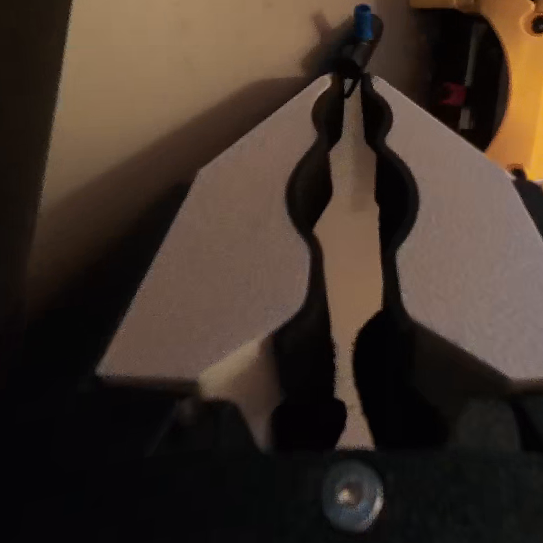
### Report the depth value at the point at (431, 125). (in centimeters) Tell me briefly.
Depth: 10.2 centimeters.

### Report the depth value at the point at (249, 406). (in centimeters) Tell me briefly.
Depth: 7.8 centimeters.

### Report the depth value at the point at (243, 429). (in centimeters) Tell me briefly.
Depth: 6.6 centimeters.

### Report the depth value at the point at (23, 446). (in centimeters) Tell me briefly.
Depth: 6.9 centimeters.

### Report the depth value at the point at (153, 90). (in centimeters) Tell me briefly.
Depth: 10.6 centimeters.

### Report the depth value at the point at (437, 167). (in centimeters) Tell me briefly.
Depth: 9.3 centimeters.

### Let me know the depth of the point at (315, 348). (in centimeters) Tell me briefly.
About 8.4 centimeters from the camera.

